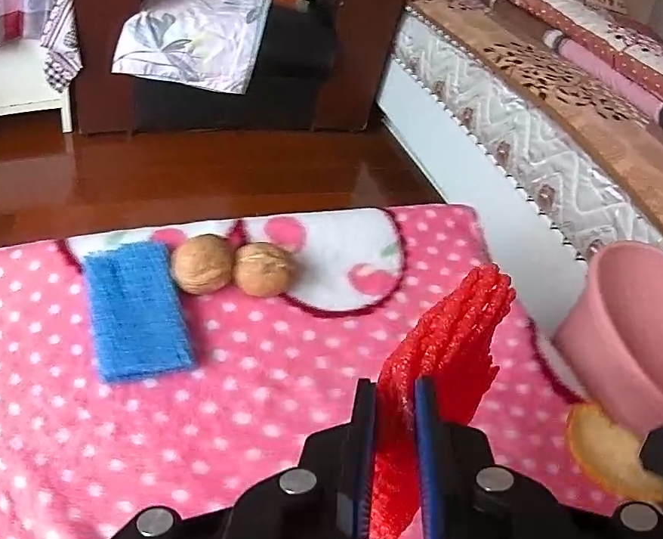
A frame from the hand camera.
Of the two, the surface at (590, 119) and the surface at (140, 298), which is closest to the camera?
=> the surface at (140, 298)
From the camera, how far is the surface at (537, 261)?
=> 84.3 cm
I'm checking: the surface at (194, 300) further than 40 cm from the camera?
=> no
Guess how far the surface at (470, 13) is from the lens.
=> 110.8 cm
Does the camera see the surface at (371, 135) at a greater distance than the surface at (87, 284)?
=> yes
